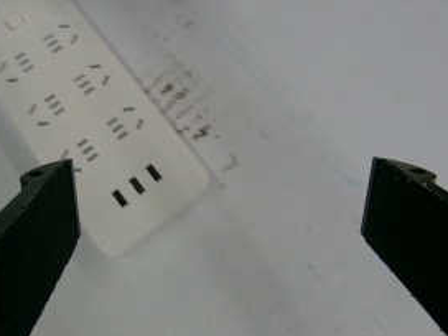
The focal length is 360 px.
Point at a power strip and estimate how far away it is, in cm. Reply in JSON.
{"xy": [81, 107], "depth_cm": 25.2}
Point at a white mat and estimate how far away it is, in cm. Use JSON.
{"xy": [326, 58], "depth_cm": 29.0}
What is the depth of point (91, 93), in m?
0.254
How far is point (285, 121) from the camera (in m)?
0.277
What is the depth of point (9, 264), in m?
0.067
